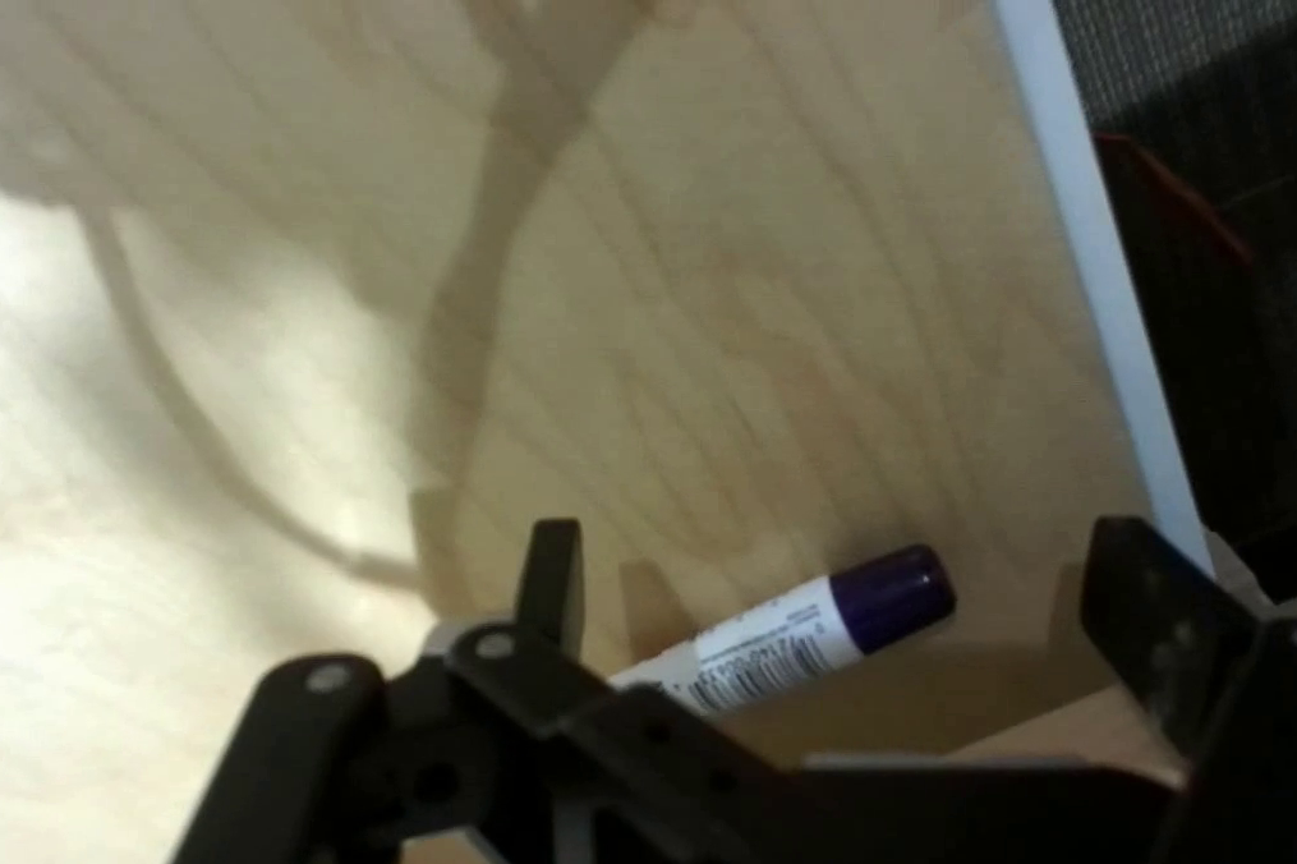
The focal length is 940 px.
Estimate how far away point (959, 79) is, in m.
0.150
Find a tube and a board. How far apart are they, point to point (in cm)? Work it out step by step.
Tube: at (789, 640), depth ~ 19.1 cm
Board: at (737, 357), depth ~ 17.4 cm
Gap across the image ~ 5.7 cm
Depth gap = 19.1 - 17.4 = 1.7 cm
Total distance = sqrt(gap across the image**2 + depth gap**2) = sqrt(5.7**2 + 1.7**2) = 5.9 cm
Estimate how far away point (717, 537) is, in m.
0.196
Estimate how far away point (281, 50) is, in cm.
14.3
